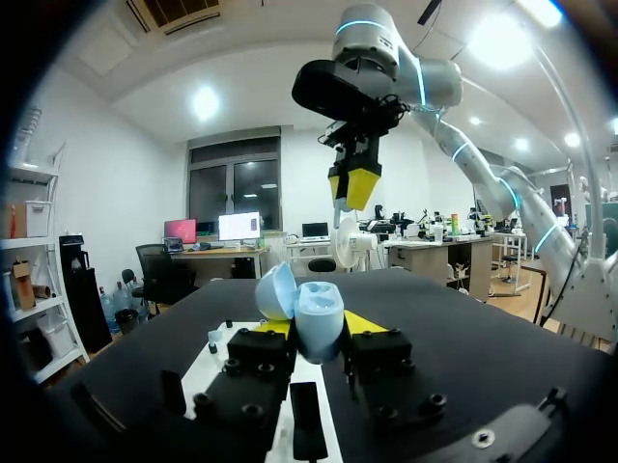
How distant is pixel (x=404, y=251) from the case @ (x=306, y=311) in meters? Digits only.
1.64
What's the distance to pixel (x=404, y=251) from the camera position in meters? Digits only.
1.57
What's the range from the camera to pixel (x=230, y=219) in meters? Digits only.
2.37
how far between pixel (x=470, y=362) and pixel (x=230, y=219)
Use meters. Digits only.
2.58
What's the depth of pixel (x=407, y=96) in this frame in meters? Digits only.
0.26
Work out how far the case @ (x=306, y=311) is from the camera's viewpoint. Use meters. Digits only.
0.09
